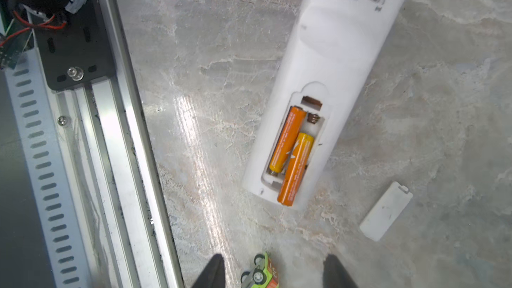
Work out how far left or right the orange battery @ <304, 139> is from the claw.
That's 2.0 cm right.
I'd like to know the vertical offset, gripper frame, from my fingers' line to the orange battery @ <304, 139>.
Shift 2.0 cm up to line up.
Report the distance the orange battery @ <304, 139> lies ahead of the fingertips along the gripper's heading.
6.4 cm ahead.
